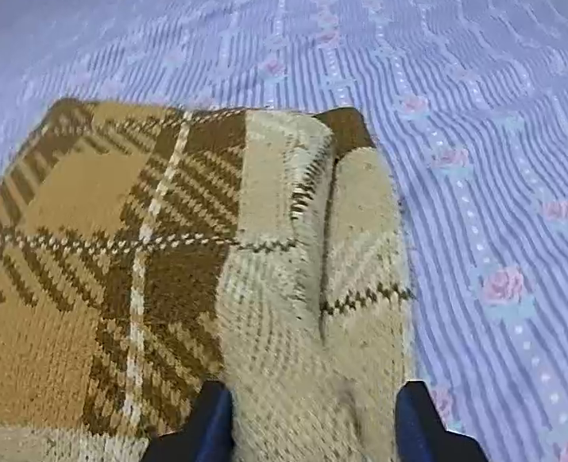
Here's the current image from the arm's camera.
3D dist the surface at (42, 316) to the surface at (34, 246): 0.04 meters
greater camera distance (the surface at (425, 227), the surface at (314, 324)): the surface at (425, 227)
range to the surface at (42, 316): 0.14 meters
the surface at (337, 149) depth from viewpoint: 0.22 meters
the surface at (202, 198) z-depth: 0.18 meters
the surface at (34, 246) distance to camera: 0.16 meters
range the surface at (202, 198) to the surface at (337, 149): 0.07 meters
